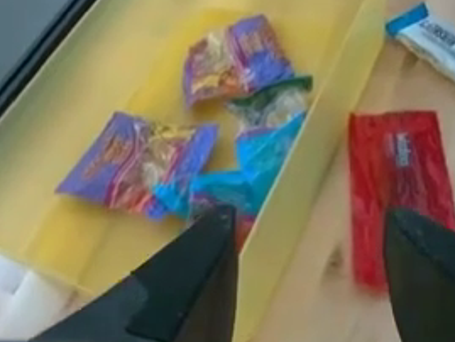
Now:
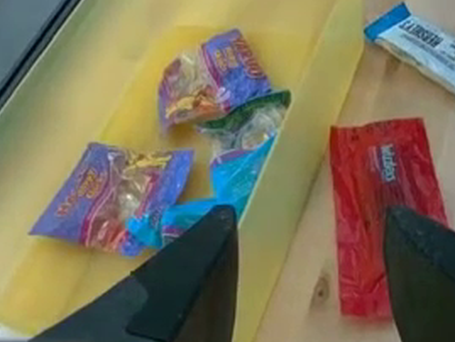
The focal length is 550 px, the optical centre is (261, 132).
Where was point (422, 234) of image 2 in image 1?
on the gripper
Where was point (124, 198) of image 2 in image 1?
[148, 166]
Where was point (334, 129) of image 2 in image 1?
[353, 115]
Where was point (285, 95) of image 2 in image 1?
[307, 80]
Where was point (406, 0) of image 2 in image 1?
[427, 1]
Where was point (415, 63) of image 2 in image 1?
[432, 60]
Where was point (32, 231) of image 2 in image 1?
[59, 189]
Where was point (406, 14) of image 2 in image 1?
[426, 14]
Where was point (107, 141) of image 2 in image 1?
[132, 111]
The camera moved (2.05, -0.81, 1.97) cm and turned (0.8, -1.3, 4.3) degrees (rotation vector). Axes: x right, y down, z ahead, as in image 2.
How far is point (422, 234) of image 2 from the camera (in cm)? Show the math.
Same point in image 1: it moves with the camera, so can't triangulate
Estimated depth ~ 9.1 cm
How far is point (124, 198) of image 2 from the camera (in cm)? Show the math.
Same point in image 1: (148, 166)
Lens distortion: small
Without the rotation = (148, 166) rotated by (-0.8, 1.3, -4.3) degrees = (164, 181)
Parallax in x = 164 - 124 = 40 px
Pixels from centre = 164 - 261 = -97 px
Depth = (focal length * move right - pixels from centre * move ahead) / parallax = (550 * 2.05 - (-97) * 1.97) / 40 = (1127.5 - (-191.09)) / 40 = 1318.59 / 40 = 33.0 cm
